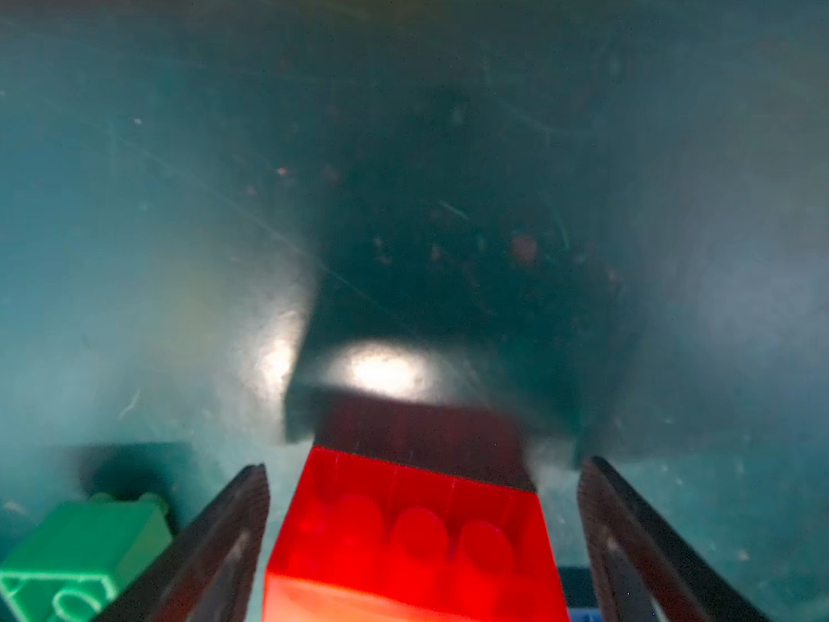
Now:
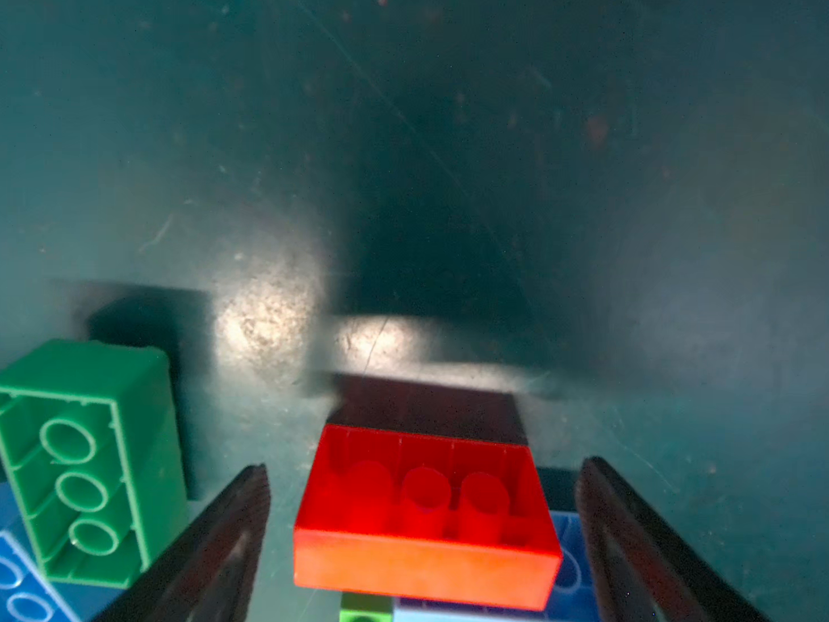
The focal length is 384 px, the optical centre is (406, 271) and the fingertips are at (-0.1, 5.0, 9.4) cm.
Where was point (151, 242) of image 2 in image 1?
[129, 408]
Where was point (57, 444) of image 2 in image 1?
[71, 609]
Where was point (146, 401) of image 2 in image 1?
[144, 556]
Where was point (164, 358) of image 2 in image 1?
[159, 506]
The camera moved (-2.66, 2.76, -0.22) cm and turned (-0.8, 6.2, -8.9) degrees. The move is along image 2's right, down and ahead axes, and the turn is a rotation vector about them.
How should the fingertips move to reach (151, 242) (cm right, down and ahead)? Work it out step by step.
Match in image 1: (129, 408)
Lens distortion: small, but non-square pixels can throw off triangulation
Depth ≈ 9.9 cm
Right of the camera = (x − centre x) × depth ÷ focal length = (151 − 406) × 9.9 ÷ 384 = -6.6 cm
Down from the camera = (y − centre y) × depth ÷ focal length = (242 − 271) × 9.9 ÷ 384 = -0.7 cm
Offset = (right, down, depth) − fingertips = (-6.6, -0.7, 9.9) − (-0.1, 5.0, 9.4) = (-6.5, -5.7, 0.5) cm
Would closing now pinch that exact spot? no
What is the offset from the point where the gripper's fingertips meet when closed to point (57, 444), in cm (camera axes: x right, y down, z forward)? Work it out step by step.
Match in image 1: (71, 609)
Lens distortion: small, but non-square pixels can throw off triangulation
Depth ≈ 9.6 cm
Right of the camera ≈ -8.8 cm
Down from the camera ≈ 4.1 cm
Offset = (right, down, depth) − fingertips = (-8.8, 4.1, 9.6) − (-0.1, 5.0, 9.4) = (-8.7, -0.9, 0.2) cm
Would closing now pinch that exact spot? no
